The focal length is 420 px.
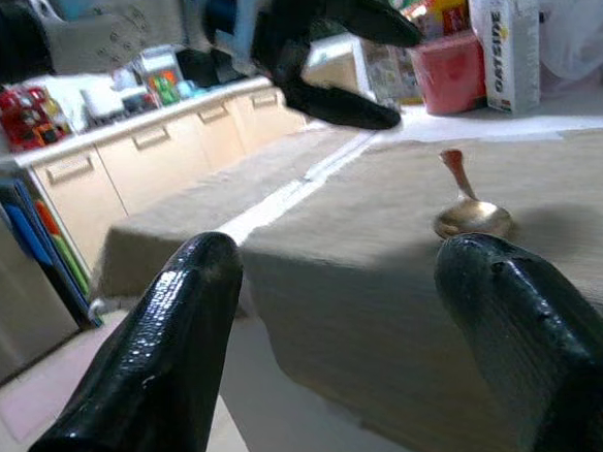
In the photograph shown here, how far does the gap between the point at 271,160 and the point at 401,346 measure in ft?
1.097

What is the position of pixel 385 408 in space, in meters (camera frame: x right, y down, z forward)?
(0.059, 0.128, 0.290)

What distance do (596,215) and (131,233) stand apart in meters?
0.376

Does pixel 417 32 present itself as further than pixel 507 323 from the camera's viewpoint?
Yes

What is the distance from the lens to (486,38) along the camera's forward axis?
434 mm

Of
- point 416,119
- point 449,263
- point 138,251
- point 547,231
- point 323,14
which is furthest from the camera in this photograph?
point 416,119

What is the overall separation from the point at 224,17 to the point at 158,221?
21.9 cm

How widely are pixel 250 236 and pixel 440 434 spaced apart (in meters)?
0.189

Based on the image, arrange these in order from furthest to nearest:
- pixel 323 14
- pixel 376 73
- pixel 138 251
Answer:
pixel 376 73 > pixel 138 251 > pixel 323 14

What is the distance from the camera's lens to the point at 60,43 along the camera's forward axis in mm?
244

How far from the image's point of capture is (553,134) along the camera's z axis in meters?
0.344

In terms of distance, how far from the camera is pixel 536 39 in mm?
407

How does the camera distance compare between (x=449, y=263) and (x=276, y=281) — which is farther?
(x=276, y=281)

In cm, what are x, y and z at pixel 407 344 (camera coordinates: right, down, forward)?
(6.2, 6.9, 24.0)

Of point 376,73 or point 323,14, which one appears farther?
point 376,73

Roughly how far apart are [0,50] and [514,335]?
0.942 ft

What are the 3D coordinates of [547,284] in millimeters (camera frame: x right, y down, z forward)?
(41, 10, 69)

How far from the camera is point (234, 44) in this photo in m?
0.263

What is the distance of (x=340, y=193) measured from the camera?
352 millimetres

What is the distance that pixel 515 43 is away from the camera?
1.325 ft

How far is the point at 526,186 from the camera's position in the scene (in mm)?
271

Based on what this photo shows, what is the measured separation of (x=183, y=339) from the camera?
6.4 cm
